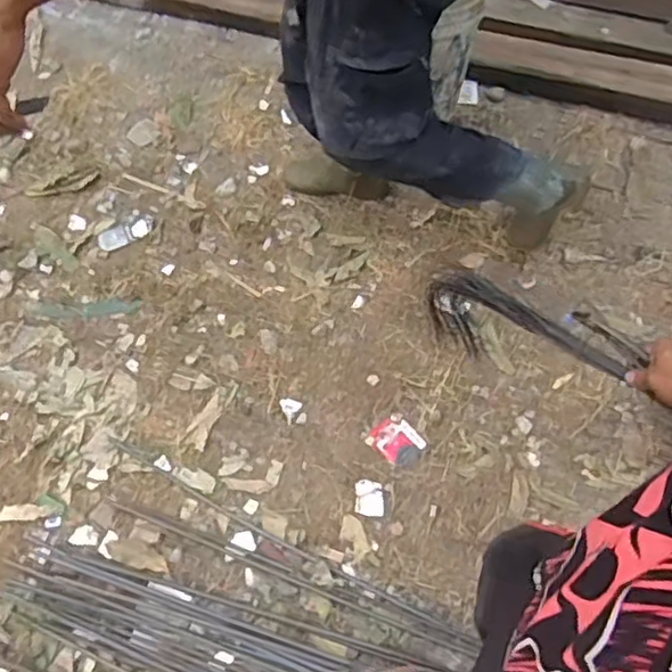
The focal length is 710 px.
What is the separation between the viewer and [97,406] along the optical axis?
5.689 feet

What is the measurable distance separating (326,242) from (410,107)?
60.2 cm

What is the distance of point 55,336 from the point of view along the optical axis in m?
1.834

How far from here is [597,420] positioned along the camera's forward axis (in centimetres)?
164.7

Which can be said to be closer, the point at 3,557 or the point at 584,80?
the point at 3,557

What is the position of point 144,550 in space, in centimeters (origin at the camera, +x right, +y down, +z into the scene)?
(-41.6, 46.6, 154.8)

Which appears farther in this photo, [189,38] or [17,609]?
[189,38]

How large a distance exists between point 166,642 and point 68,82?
174.3 centimetres

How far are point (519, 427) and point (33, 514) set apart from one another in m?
1.127

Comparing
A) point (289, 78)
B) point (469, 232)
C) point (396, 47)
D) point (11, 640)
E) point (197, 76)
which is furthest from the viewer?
point (197, 76)

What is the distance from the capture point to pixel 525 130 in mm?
2039

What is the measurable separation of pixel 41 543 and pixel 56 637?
0.204 meters

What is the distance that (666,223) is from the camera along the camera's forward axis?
1.866 m

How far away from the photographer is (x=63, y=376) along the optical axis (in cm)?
177.6

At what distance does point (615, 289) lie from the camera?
178.7 centimetres

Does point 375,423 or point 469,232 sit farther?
point 469,232

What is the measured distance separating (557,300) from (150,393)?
3.413 ft

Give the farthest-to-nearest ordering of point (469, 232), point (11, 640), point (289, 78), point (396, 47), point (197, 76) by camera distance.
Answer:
point (197, 76)
point (469, 232)
point (289, 78)
point (11, 640)
point (396, 47)

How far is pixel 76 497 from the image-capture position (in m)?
1.633

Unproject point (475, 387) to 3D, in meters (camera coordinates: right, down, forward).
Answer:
(0.332, 0.123, 1.690)

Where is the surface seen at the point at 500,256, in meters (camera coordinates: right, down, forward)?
(0.424, -0.204, 1.827)

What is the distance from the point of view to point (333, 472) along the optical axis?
5.309ft

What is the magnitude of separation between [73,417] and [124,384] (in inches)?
5.56
